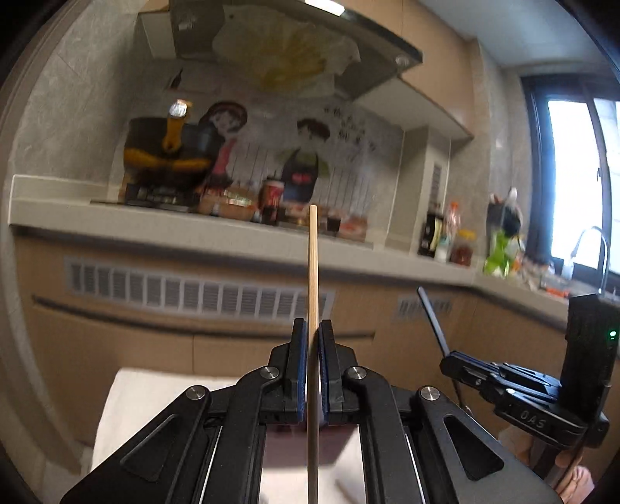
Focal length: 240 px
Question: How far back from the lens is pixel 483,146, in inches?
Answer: Pixel 483,146 sits about 33.6 inches away.

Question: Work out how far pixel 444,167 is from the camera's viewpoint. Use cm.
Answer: 104.9 centimeters.

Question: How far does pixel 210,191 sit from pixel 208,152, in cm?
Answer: It comes to 36.1 centimeters.

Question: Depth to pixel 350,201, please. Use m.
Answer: Somewhere near 1.111 meters.

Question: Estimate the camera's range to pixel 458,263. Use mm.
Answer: Roughly 910 millimeters.

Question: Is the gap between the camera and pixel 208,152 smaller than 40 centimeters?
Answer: No.

